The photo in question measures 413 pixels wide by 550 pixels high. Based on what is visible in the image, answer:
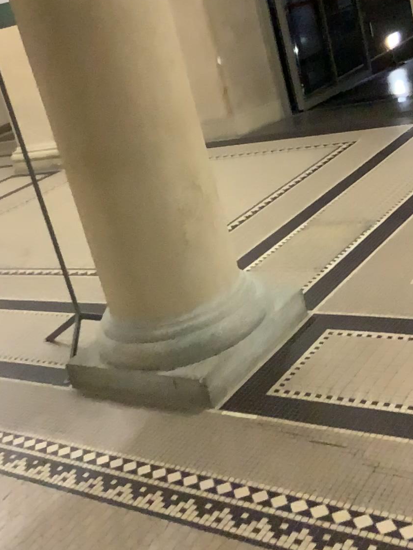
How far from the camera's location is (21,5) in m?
2.58

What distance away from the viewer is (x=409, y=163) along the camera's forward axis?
4.95 meters

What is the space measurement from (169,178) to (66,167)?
0.38 meters

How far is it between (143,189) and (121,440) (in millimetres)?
864

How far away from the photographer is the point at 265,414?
2654 mm

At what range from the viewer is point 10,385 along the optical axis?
339 centimetres

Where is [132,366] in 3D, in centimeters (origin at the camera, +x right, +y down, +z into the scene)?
(-28, 34, 295)

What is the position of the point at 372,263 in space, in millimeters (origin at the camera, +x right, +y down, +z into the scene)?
(746, -54, 3579)

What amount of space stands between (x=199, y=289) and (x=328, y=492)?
959 millimetres

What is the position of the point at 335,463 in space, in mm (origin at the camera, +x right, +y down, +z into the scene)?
(369, 536, 2309)

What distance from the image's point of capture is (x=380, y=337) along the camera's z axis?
9.60 ft

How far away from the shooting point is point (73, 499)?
247cm

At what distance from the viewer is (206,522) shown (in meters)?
2.21

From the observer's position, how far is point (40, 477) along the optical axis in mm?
2628

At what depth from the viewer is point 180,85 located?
9.08ft
